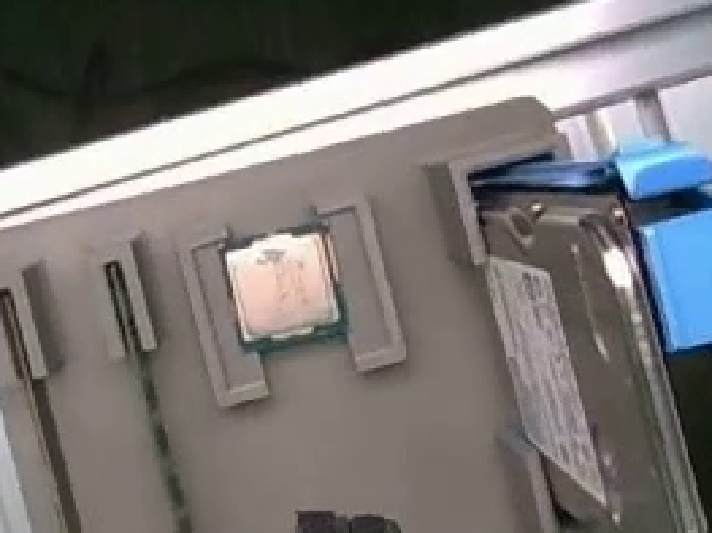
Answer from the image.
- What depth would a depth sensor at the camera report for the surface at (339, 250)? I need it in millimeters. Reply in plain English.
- 362 mm or so.
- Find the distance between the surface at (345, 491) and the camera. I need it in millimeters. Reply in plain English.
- About 375 mm from the camera.
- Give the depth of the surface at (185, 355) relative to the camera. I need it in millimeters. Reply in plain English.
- It's roughly 366 mm from the lens.
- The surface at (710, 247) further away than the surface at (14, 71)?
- no
